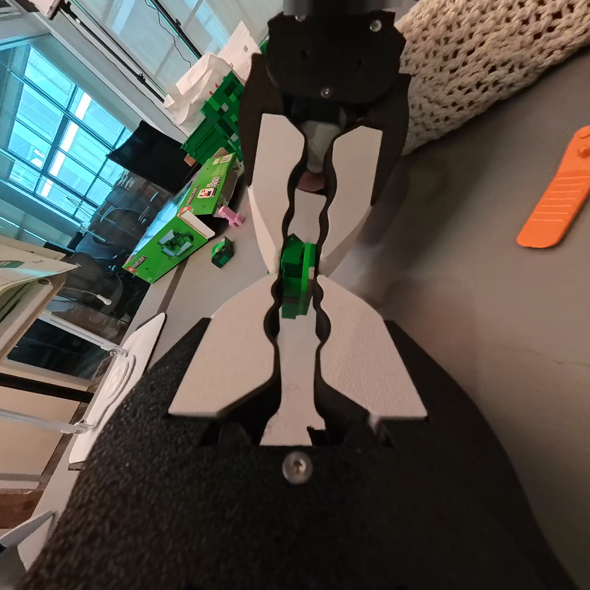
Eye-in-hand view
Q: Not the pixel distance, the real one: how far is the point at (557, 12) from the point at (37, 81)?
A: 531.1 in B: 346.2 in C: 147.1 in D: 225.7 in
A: D: 225.7 in
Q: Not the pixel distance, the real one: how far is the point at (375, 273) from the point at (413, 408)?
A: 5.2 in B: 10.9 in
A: A: 5.2 in
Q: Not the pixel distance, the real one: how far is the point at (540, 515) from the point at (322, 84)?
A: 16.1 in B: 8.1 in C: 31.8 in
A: B: 8.1 in
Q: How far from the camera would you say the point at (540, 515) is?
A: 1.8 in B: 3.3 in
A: B: 3.3 in
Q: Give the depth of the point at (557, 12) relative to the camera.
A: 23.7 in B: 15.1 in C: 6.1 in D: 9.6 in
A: C: 6.1 in
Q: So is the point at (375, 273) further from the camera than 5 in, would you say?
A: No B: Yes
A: B: Yes
